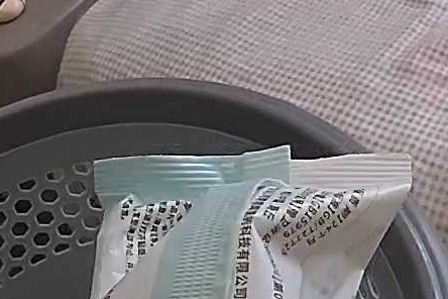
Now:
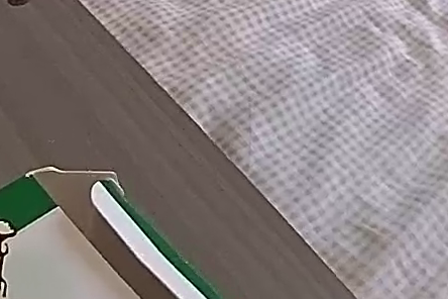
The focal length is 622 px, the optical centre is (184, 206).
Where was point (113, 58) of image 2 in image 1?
out of view
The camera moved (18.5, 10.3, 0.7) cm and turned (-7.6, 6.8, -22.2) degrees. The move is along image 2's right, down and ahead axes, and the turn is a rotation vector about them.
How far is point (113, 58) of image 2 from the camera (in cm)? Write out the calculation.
Same point in image 1: out of view, so can't triangulate
Depth by eye: about 19.8 cm
